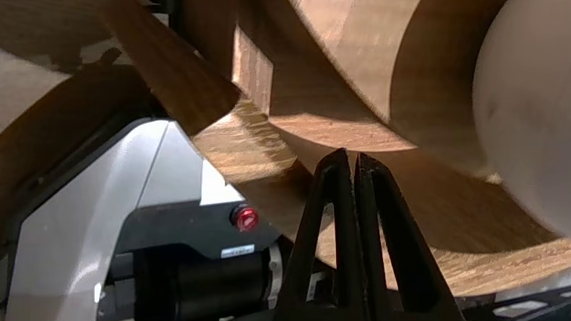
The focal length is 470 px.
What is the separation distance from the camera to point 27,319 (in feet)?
1.644

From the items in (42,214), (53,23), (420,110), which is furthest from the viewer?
(53,23)

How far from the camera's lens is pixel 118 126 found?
1.508 ft

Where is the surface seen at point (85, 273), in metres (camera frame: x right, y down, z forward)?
(-0.207, 0.118, 0.500)

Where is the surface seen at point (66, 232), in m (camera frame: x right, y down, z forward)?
(-0.215, 0.071, 0.477)

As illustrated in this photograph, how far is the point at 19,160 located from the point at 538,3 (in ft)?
2.356

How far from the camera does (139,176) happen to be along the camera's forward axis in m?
0.478

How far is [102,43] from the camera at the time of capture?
0.672 m

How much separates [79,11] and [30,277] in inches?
13.90

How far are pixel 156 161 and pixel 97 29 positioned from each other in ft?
0.934

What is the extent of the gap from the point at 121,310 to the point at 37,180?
194mm

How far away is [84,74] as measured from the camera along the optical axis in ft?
2.220

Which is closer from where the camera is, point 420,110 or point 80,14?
point 420,110

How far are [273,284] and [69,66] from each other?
1.364ft

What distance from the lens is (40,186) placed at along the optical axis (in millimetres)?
478

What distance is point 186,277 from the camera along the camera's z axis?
62.7cm

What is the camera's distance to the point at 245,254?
652 mm

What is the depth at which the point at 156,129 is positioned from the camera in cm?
46.5

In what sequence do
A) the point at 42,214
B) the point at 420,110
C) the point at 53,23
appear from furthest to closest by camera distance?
1. the point at 53,23
2. the point at 42,214
3. the point at 420,110

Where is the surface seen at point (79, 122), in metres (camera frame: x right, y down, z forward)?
(-0.294, -0.054, 0.697)

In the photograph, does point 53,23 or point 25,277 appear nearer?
point 25,277

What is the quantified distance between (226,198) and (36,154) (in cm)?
32.5
